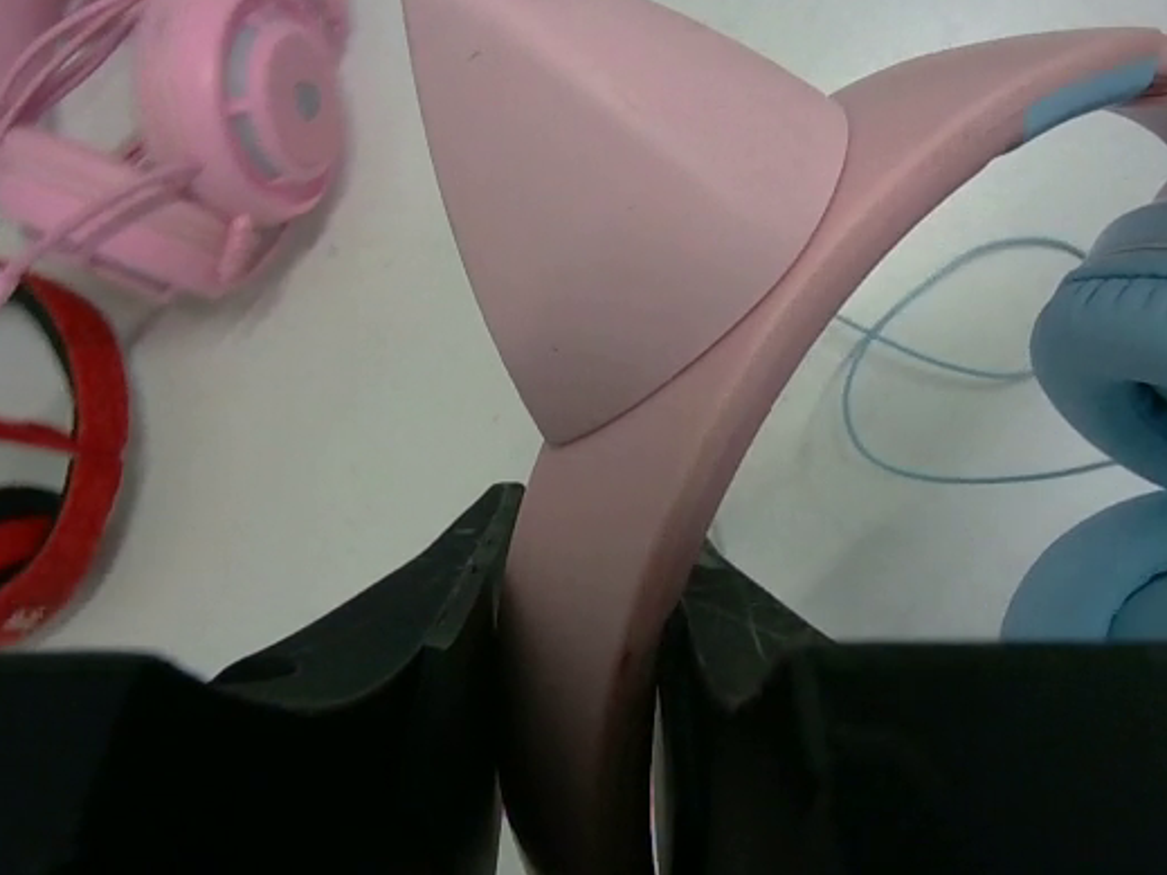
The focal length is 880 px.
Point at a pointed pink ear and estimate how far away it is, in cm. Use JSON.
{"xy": [637, 169], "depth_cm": 8.1}
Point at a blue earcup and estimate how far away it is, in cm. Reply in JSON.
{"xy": [1161, 567], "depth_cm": 18.4}
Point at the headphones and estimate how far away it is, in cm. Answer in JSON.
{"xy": [237, 28], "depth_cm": 33.7}
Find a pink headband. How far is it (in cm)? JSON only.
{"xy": [671, 212], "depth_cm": 8.1}
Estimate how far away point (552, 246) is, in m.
0.085
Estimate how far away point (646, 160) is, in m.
0.081
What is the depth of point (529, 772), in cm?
10.0
